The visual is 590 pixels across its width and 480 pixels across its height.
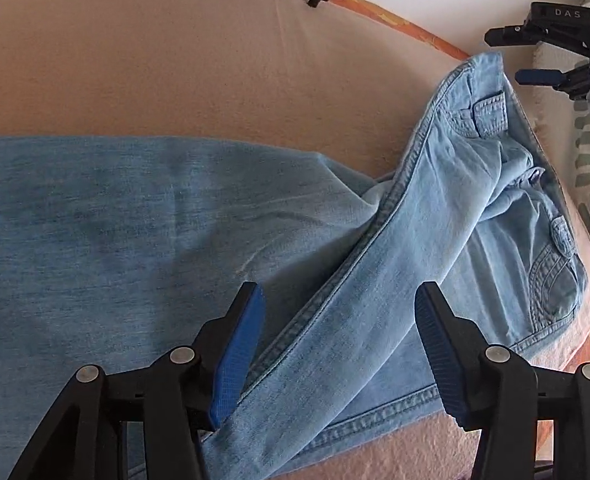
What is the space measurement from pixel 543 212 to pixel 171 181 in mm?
345

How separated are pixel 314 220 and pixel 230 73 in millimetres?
151

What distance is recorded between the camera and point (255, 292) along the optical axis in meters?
0.111

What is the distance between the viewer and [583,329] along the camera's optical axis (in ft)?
0.973

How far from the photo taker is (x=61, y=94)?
161 mm

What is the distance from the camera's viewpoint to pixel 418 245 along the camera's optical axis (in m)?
0.172

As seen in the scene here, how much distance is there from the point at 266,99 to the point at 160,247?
14.8cm

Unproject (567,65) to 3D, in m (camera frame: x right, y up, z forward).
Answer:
(0.560, 0.351, 0.464)

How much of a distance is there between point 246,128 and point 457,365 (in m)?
0.188

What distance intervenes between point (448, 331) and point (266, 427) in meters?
0.082

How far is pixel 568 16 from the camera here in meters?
0.123

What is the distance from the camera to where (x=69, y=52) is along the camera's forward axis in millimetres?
173

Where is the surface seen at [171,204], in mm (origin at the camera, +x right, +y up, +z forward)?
(-53, 14, 137)

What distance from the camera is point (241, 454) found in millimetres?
112

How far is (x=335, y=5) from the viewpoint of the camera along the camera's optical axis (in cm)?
36.3

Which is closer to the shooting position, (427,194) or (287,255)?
(287,255)

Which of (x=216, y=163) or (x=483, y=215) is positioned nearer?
(x=216, y=163)

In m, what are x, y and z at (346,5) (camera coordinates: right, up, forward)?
(0.063, 0.328, 0.390)

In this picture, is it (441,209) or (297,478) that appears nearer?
(297,478)

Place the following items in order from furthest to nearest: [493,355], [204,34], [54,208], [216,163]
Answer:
[204,34]
[216,163]
[54,208]
[493,355]

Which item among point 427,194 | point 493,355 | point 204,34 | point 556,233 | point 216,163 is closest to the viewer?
point 493,355

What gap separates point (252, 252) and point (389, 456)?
13.0 centimetres

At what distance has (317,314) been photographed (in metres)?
0.140
